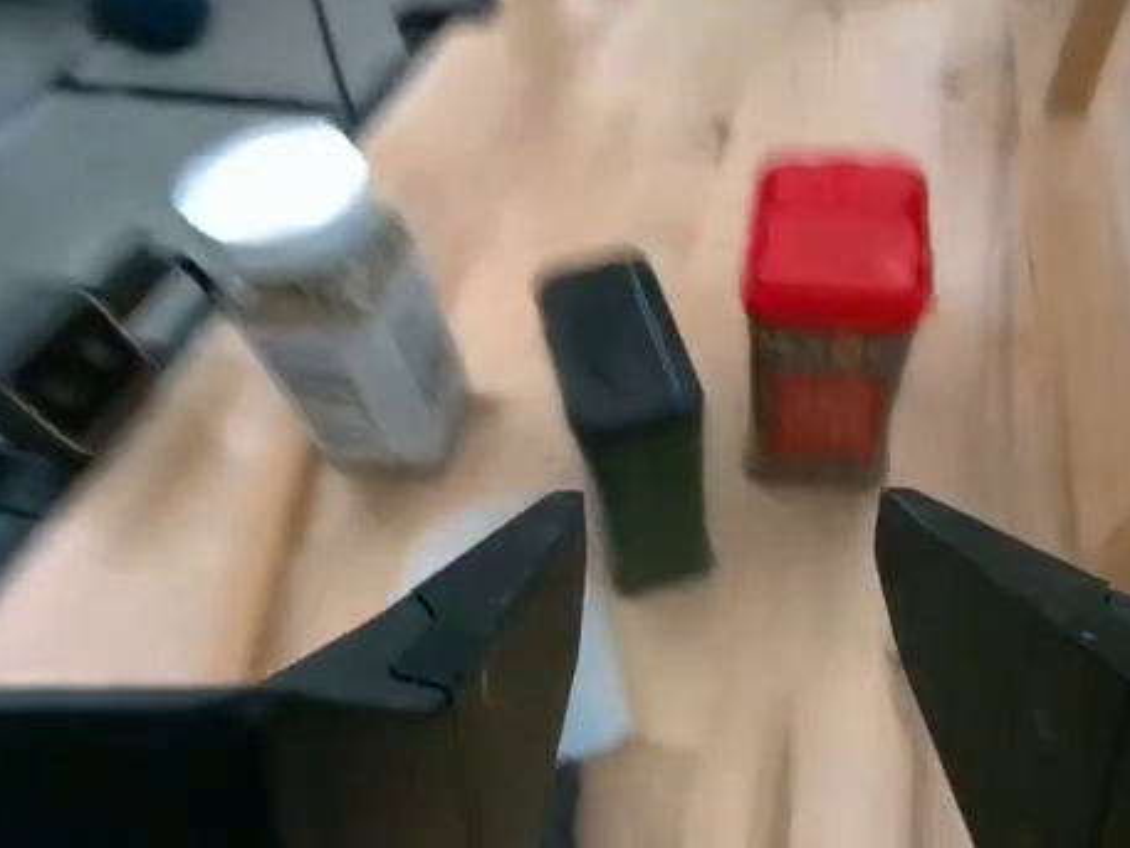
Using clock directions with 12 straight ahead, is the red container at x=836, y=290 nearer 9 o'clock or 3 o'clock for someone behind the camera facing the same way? 3 o'clock
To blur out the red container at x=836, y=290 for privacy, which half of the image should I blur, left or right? Right
